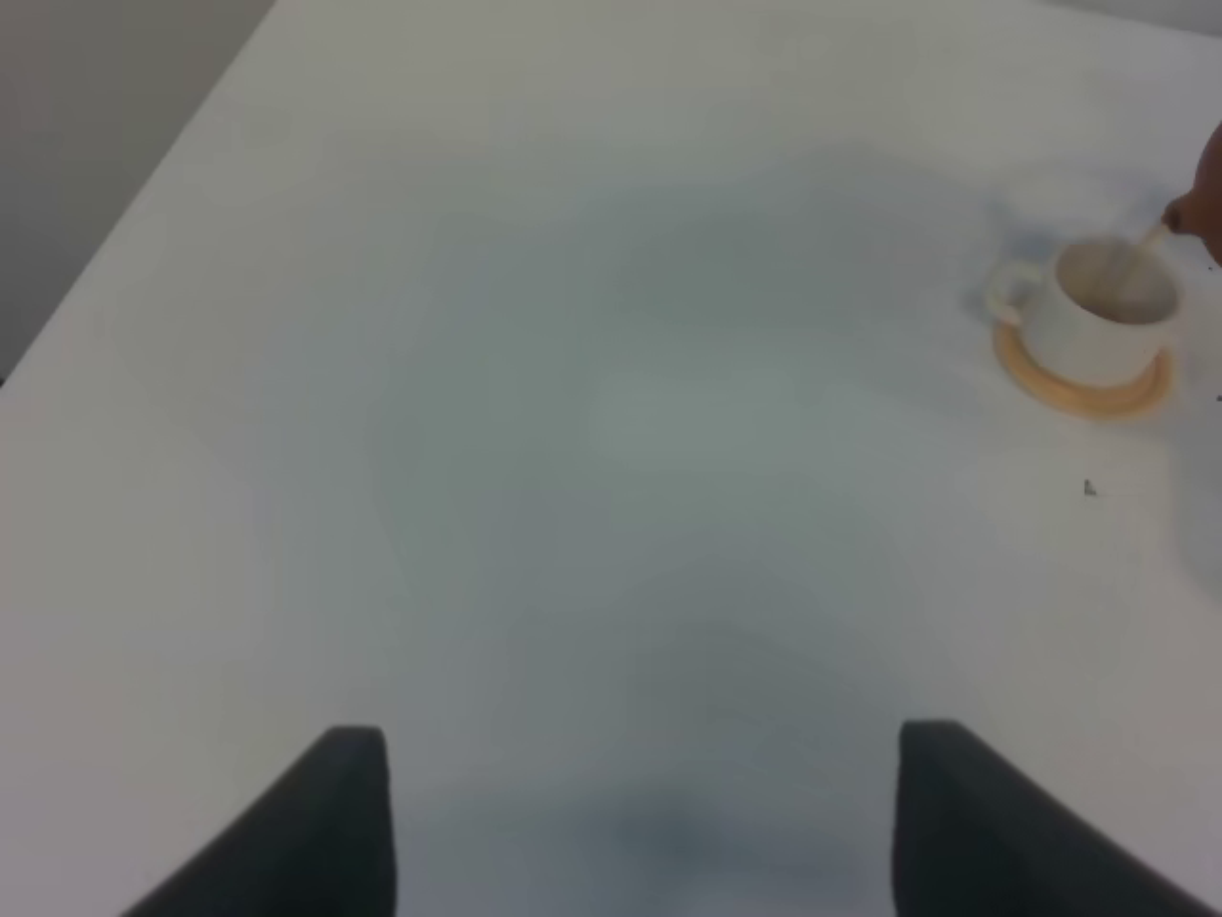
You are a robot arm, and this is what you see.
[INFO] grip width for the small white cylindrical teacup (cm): 6.1
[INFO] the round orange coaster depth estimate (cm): 47.8
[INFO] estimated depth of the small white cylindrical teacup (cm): 48.5
